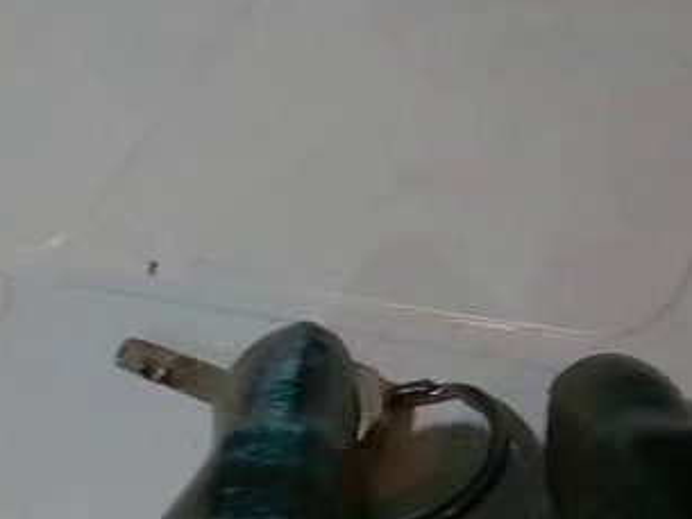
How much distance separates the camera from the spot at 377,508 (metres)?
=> 0.119m
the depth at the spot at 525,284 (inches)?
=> 4.9in
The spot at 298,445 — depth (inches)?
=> 3.1in
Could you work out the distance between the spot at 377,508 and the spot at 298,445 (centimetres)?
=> 4.3cm
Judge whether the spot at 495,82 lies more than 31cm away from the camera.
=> No
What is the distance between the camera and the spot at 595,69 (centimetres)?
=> 14.5cm
